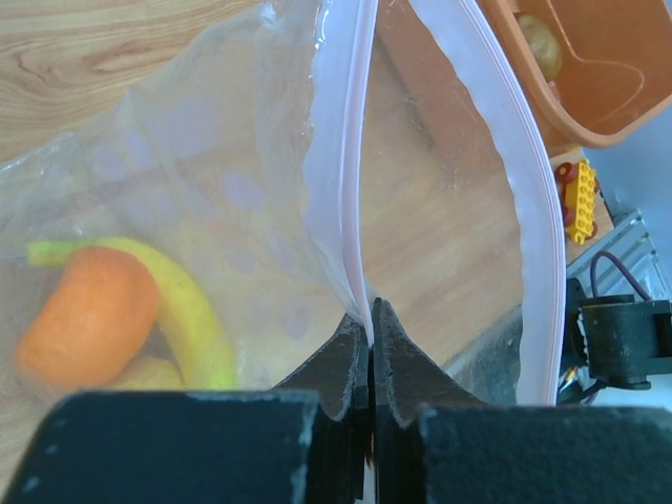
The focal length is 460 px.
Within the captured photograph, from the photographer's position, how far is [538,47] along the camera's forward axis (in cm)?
49.4

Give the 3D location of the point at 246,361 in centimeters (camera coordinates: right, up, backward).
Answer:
(-7.1, -8.8, -37.1)

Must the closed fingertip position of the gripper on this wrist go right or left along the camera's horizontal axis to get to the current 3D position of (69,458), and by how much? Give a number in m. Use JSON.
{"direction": "left", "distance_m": 0.031}

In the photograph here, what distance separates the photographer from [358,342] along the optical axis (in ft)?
0.347

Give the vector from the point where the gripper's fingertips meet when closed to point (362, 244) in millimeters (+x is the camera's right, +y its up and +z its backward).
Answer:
(14, 26, -277)

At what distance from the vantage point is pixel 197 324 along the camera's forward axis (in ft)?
1.161

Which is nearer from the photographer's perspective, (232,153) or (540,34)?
(232,153)

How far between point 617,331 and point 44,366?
45.0cm

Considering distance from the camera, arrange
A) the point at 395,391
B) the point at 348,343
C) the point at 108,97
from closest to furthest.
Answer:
the point at 395,391 → the point at 348,343 → the point at 108,97

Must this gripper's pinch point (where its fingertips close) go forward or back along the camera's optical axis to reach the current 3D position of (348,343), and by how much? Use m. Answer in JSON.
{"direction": "back", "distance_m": 0.045}

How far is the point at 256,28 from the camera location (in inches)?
16.21

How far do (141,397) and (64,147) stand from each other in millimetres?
364

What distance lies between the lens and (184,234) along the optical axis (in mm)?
371

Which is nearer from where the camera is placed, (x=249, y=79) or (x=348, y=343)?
(x=348, y=343)

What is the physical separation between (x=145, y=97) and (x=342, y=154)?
315 millimetres

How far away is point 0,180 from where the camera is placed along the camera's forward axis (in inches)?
12.60

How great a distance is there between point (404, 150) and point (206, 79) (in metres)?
0.205

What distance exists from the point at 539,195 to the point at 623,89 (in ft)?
1.583

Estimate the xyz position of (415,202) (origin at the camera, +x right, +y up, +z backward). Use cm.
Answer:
(8.4, 5.2, -47.3)

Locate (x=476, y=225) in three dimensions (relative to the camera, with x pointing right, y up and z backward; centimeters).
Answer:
(16.1, 3.1, -50.7)

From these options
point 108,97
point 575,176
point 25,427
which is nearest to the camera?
point 25,427

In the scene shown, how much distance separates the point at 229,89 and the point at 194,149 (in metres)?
0.064

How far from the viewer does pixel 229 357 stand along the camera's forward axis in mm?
366

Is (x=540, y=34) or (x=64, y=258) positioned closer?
(x=64, y=258)

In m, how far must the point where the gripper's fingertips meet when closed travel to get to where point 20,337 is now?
0.263

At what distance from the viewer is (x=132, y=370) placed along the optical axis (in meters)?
0.327

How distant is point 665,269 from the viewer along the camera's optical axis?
669mm
